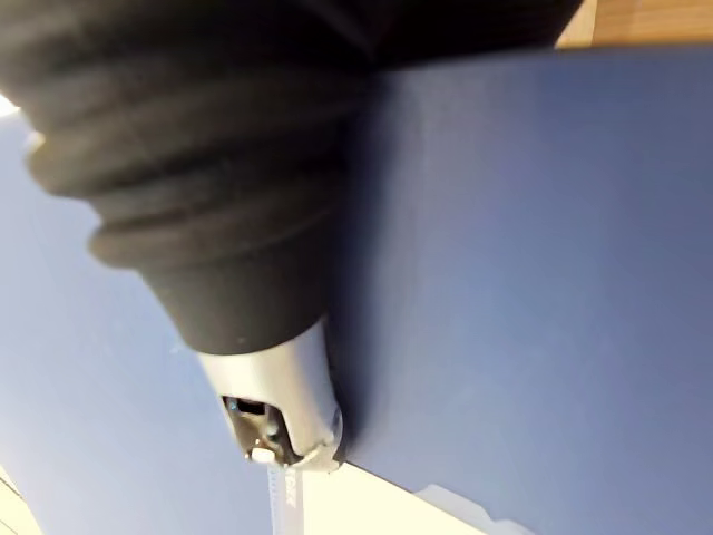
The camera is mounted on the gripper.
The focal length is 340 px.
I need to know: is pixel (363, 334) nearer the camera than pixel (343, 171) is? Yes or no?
No.
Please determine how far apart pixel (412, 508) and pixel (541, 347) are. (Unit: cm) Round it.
9
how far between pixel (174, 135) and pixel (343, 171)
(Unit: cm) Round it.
3
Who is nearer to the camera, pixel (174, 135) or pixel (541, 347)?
pixel (174, 135)
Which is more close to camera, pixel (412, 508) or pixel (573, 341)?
pixel (573, 341)
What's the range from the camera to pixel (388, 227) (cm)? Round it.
8
